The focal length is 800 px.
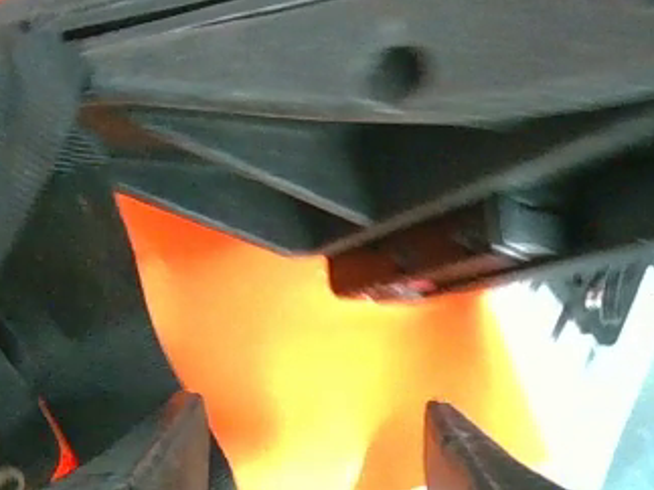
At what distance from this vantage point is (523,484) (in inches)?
3.91

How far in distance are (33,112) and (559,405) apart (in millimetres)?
343

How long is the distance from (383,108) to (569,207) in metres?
0.043

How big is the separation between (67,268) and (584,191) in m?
0.086

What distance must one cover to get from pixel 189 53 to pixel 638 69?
2.22 inches

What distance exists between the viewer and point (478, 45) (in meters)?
0.095

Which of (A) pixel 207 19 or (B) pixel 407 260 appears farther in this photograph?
(B) pixel 407 260

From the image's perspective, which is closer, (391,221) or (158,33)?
(158,33)

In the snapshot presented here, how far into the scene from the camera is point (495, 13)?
94mm

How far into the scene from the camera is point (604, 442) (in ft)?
1.388

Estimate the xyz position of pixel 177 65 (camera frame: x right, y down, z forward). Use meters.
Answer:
(-0.020, -0.024, 0.108)

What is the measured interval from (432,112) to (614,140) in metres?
0.023

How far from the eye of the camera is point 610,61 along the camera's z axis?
8.6cm

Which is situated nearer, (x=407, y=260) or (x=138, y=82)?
(x=138, y=82)

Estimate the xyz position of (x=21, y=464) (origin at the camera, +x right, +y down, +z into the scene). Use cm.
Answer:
(-5.0, 3.6, 12.6)

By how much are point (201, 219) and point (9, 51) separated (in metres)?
0.047

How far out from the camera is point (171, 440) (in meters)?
0.123

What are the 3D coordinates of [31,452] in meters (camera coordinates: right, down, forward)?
(-0.049, 0.034, 0.128)

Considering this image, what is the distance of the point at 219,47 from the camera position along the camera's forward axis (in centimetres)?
10.7

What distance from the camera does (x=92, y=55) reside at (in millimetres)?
111

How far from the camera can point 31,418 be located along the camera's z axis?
12.8 cm
